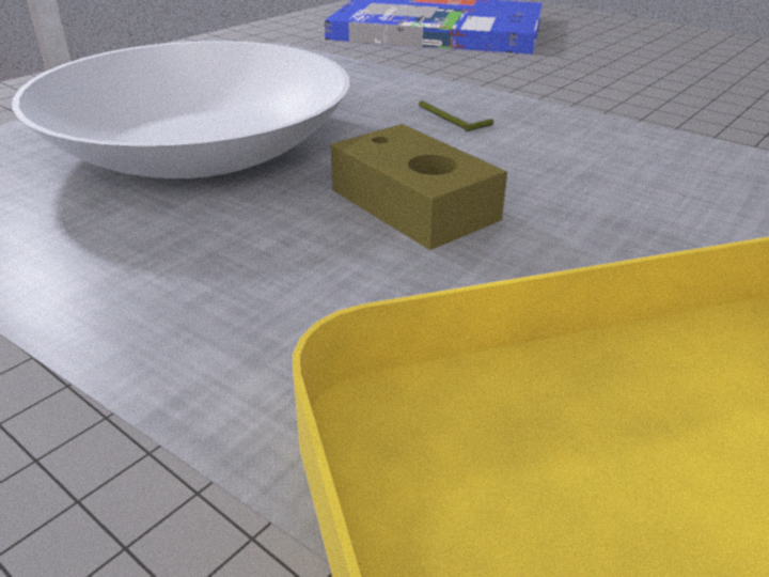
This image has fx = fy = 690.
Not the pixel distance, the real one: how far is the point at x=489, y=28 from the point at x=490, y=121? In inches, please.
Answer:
7.2 inches
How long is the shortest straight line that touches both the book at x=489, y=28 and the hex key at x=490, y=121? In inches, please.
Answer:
5.7 inches
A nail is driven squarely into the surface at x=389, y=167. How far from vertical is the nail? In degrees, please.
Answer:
1 deg
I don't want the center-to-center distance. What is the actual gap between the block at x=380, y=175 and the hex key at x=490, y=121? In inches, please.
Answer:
2.6 inches
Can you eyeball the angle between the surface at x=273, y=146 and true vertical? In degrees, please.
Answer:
43 deg
